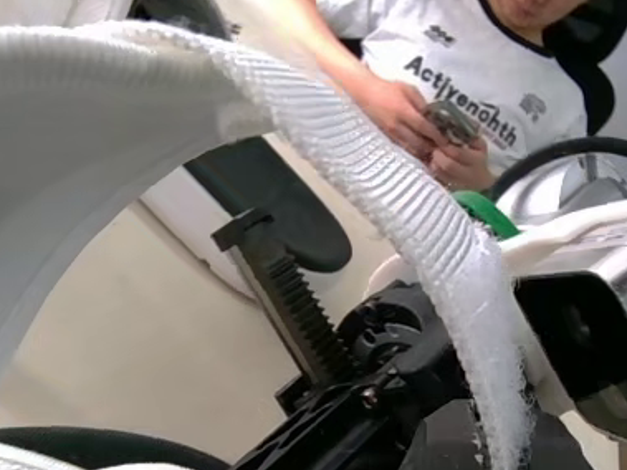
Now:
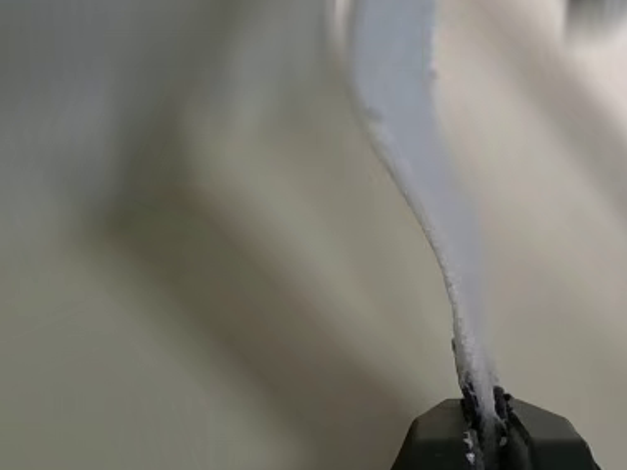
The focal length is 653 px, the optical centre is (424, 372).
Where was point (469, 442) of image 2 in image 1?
on the gripper
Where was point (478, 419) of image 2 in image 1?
on the gripper
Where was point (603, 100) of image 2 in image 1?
out of view
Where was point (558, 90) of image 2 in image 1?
out of view
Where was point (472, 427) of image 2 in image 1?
on the gripper
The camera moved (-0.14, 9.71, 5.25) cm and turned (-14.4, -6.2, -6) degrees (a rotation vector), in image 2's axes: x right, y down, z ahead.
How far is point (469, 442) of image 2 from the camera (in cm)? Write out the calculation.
Match in image 1: it moves with the camera, so can't triangulate
Depth ~ 7.8 cm
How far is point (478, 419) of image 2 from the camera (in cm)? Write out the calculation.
Match in image 1: it moves with the camera, so can't triangulate
Depth ~ 8.7 cm
